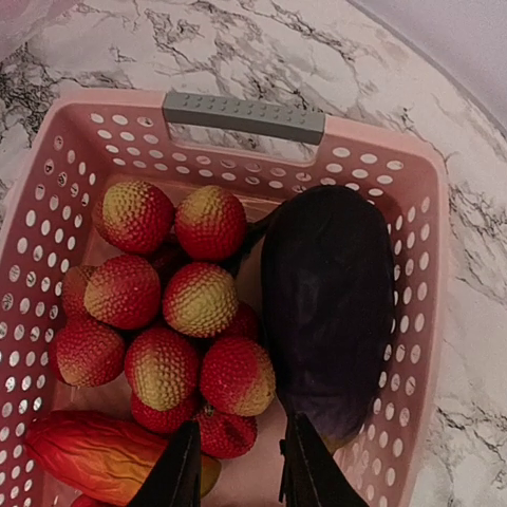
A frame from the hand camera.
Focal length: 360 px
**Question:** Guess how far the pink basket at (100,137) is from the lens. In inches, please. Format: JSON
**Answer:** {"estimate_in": 7.9}

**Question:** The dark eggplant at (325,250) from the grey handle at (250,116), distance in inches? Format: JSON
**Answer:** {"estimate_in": 2.8}

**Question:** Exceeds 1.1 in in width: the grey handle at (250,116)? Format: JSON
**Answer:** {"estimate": false}

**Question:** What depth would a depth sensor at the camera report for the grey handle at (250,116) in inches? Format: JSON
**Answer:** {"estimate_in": 6.4}

